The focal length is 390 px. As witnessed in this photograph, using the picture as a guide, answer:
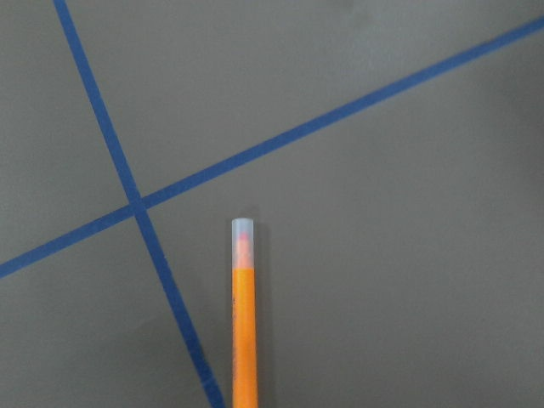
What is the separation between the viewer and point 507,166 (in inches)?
11.33

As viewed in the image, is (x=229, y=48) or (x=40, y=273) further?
(x=229, y=48)

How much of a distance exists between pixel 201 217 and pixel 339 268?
0.108 meters

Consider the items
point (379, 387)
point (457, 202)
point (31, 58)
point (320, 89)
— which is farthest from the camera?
point (31, 58)

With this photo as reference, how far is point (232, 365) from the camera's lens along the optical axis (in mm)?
270

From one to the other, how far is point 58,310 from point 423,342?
0.850 feet

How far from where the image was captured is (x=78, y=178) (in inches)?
12.16

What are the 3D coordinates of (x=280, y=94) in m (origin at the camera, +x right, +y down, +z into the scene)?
(0.007, -0.088, 0.314)

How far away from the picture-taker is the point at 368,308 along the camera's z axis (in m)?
0.272

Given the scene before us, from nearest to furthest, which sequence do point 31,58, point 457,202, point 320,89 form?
point 457,202, point 320,89, point 31,58

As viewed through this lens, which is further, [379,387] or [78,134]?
[78,134]

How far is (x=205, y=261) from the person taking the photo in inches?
11.32

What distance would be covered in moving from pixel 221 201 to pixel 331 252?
9.0 cm

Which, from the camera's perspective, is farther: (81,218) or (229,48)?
(229,48)

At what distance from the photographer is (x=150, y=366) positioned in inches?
10.78

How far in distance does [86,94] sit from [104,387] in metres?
0.227

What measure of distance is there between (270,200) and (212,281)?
0.240 ft

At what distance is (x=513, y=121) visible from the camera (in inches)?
11.65

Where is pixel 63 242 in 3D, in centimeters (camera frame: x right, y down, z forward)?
(-15.8, 2.8, 29.8)

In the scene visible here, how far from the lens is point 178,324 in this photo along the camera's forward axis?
0.279m

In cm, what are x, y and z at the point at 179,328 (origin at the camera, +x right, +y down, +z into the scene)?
(-6.5, 8.7, 27.8)

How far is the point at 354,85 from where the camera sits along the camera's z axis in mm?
312

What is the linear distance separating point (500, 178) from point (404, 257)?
92 mm
